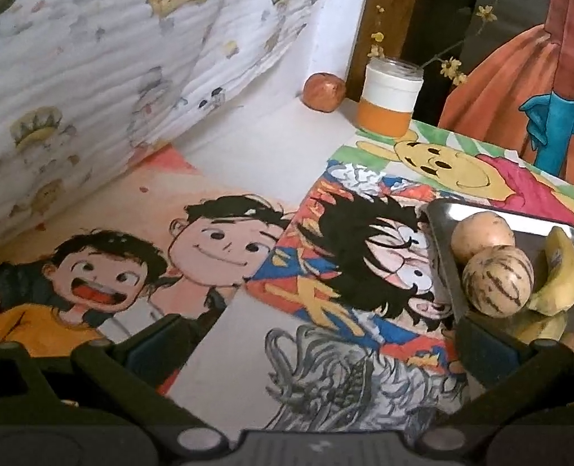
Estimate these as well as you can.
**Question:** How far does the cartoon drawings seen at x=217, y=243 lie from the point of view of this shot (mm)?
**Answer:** 293

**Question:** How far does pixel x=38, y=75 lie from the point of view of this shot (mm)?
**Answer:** 176

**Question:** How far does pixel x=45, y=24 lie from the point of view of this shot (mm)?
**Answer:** 166

